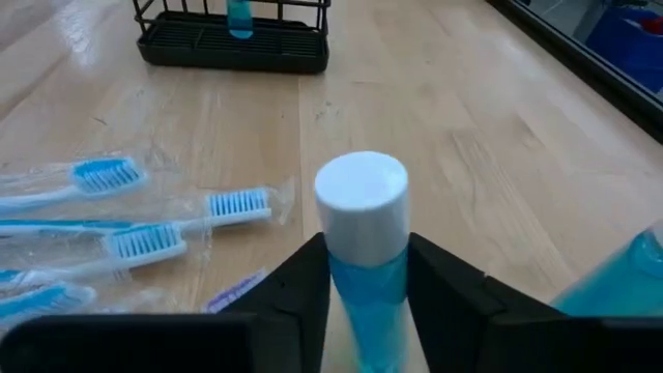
the white cap seen at (363,201) physical width (cm): 2
the small blue bottle seen at (620,290) range from camera (cm): 11
